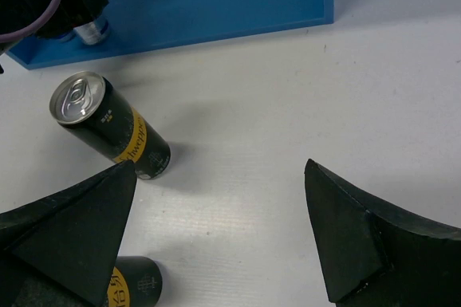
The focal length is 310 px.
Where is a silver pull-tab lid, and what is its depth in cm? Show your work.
Location: (78, 96)
Endpoints: (56, 119), (99, 75)
Span in pixels = √((99 − 56)² + (119 − 75)²) = 62 px
Actual span ≈ 5.1 cm
Distance from the camera = focal length × actual span / span in pixels = 310 × 5.1 / 62 = 25.5 cm
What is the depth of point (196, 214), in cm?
34.5
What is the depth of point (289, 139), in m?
0.354
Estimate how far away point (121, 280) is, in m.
0.258
